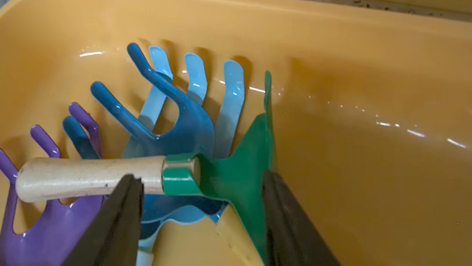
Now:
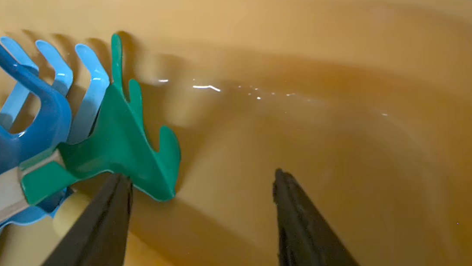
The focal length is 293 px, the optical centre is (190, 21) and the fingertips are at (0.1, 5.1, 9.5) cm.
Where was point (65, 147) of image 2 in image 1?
[203, 160]
